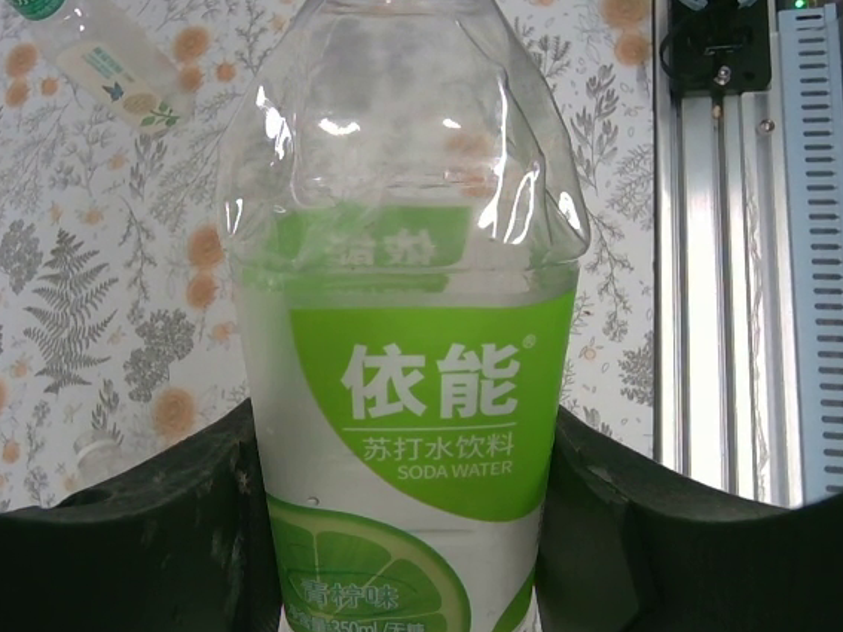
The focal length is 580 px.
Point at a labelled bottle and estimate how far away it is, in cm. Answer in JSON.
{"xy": [82, 31], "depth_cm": 43.1}
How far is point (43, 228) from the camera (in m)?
0.561
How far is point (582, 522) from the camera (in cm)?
8.8
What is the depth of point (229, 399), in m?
0.482
